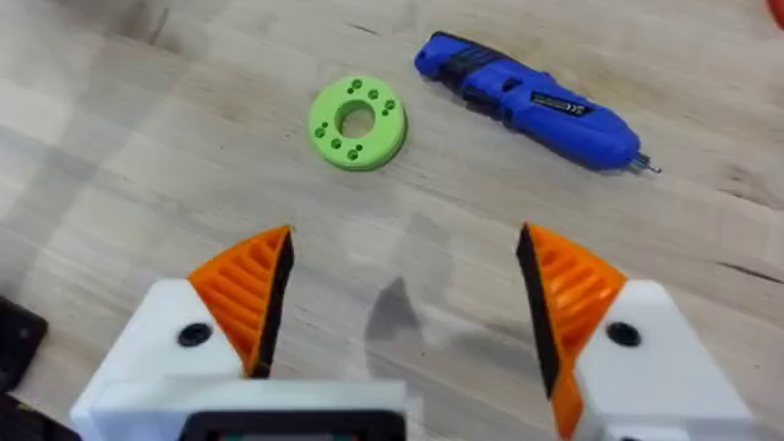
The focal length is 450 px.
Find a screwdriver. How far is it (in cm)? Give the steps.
Location: (527, 99)
Edge pixels: (426, 44), (659, 172)
Span in pixels = √((659 − 426)² + (172 − 44)²) = 266 px
Physical span ≈ 23.3 cm
Distance from the camera = focal length × physical span ÷ span in pixels = 450 × 23.3 ÷ 266 = 39.4 cm
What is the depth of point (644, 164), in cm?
38.7
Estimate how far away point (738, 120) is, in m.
0.392
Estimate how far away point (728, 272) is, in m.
0.366
